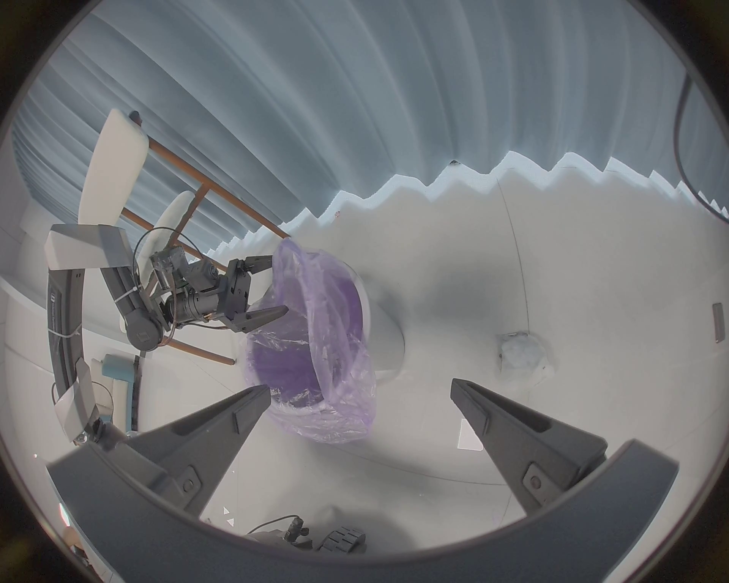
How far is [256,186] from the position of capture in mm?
626

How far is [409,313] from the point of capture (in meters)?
0.444

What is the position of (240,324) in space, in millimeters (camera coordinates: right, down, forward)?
(-165, 43, 235)

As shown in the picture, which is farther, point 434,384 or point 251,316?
point 434,384

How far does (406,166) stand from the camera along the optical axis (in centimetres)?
52.5

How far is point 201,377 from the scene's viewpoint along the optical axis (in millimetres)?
757

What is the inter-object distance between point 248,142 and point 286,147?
0.400 ft

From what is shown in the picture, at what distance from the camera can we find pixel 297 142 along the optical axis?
51.7 cm

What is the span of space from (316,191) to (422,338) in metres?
0.603

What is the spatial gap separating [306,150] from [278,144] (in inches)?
3.75

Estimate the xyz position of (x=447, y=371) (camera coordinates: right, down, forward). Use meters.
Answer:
(0.166, 0.159, 0.359)

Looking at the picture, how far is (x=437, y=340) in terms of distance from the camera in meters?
0.391

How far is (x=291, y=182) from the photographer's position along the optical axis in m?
0.580

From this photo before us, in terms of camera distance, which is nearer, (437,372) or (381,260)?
(437,372)

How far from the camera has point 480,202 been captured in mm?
463

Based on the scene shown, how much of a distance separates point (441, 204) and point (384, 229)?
0.185 meters

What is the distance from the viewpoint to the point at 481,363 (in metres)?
0.335

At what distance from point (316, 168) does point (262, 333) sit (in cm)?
58.4

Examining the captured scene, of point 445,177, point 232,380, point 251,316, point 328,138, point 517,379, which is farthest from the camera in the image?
point 232,380

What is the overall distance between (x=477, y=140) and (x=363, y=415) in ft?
1.995

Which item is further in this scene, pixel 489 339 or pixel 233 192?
pixel 233 192

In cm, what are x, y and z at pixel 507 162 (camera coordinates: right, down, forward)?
(44.9, -40.3, 45.8)

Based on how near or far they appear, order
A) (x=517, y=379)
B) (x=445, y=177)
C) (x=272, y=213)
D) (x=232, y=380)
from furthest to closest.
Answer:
(x=272, y=213)
(x=232, y=380)
(x=445, y=177)
(x=517, y=379)
